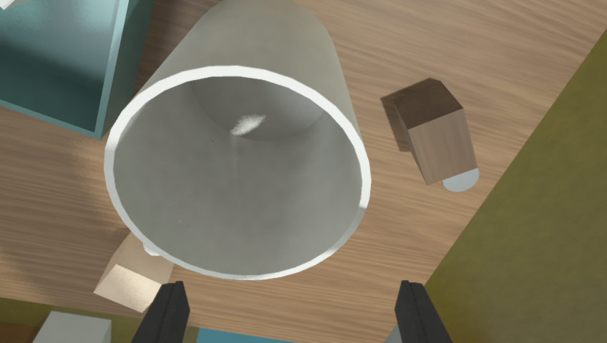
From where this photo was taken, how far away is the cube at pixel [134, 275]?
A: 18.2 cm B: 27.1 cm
B
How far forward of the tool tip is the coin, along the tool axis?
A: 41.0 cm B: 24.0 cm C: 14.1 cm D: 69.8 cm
C
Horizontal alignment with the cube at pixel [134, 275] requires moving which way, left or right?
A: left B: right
A
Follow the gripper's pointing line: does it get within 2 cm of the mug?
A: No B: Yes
A
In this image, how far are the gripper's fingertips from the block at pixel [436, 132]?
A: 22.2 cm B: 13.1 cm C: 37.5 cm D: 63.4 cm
B
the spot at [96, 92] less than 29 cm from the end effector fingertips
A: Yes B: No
A
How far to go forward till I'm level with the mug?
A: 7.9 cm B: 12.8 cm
B
